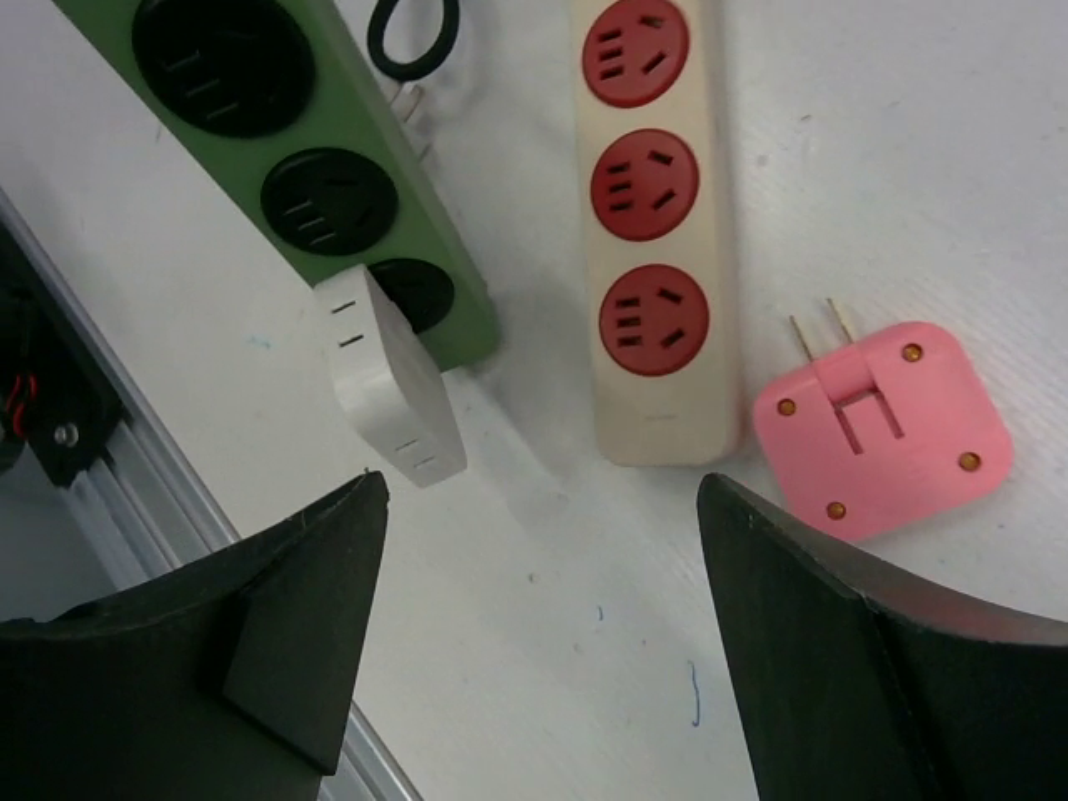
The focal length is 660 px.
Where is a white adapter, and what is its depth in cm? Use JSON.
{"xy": [391, 392], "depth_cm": 17.2}
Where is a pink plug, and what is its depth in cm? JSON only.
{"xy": [885, 434], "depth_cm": 19.8}
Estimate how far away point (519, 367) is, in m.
0.268
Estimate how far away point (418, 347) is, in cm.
21.1
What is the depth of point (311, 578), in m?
0.104
